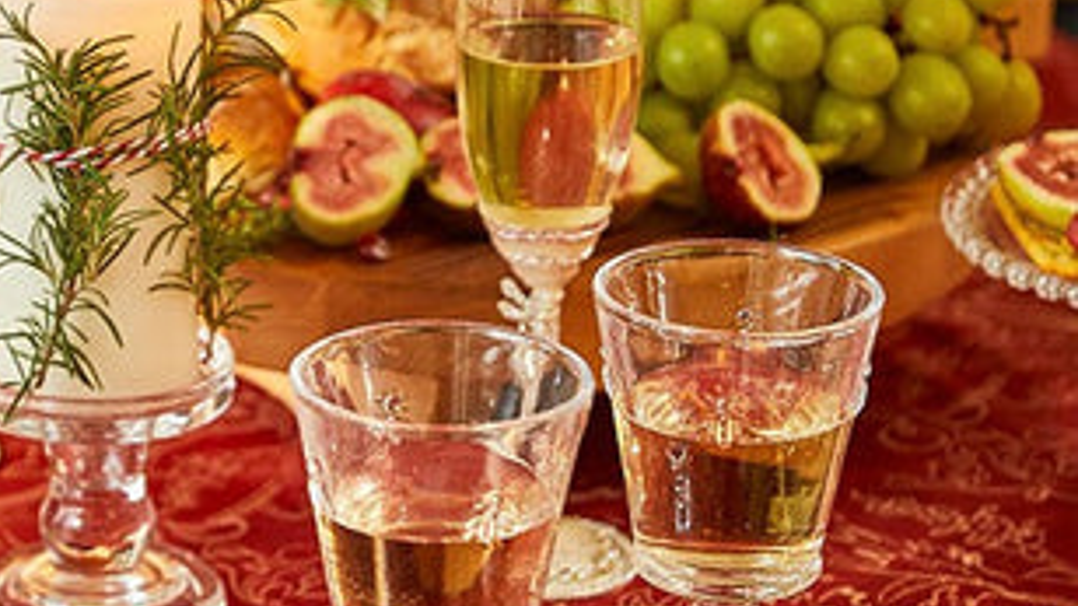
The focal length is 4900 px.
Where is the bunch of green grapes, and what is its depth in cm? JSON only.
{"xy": [845, 36], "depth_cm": 169.0}
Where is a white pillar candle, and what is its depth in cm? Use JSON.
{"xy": [22, 187], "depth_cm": 145.2}
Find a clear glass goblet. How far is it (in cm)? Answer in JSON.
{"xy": [554, 92], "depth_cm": 147.9}
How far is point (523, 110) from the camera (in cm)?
148.1
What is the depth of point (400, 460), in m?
1.307
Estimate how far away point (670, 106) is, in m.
1.692
